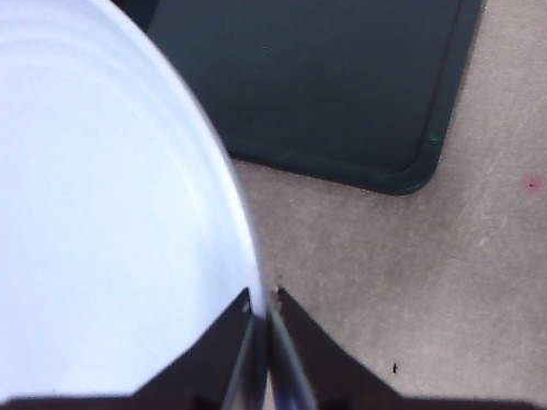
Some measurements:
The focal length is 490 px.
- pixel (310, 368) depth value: 9 cm
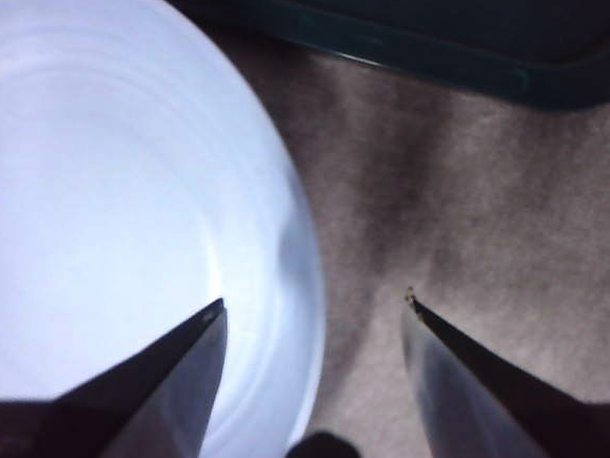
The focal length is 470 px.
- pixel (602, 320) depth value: 14 cm
